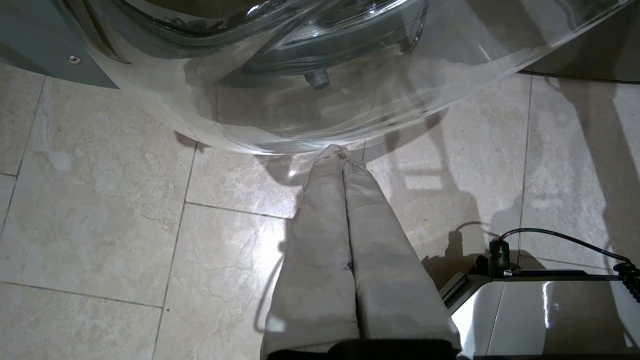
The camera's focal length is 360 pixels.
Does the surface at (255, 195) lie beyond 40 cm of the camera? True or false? True
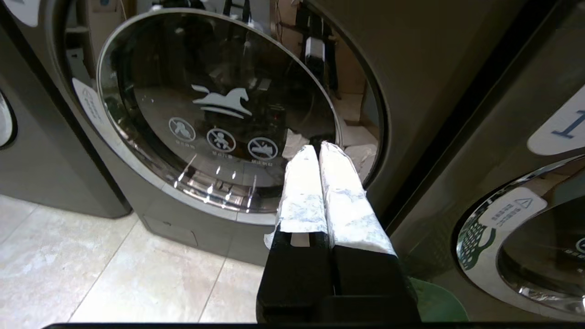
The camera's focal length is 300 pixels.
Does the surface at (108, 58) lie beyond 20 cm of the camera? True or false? True
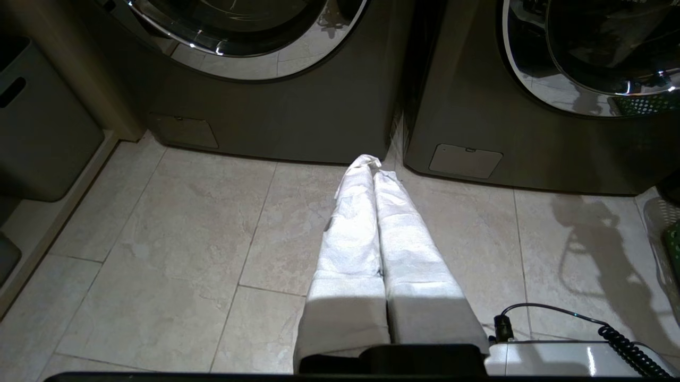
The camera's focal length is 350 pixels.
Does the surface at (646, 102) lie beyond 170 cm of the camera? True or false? False
